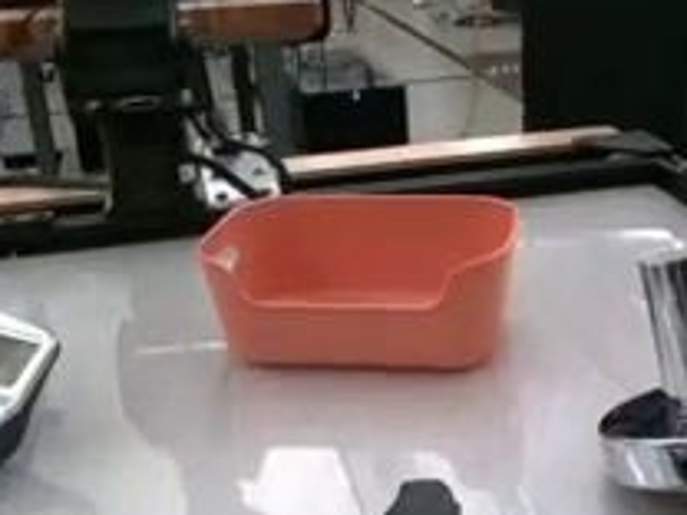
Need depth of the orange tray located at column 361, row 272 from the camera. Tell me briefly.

About 608mm from the camera.

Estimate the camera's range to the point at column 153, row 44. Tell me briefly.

711mm from the camera.

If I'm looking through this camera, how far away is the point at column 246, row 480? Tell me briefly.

Close to 454mm.

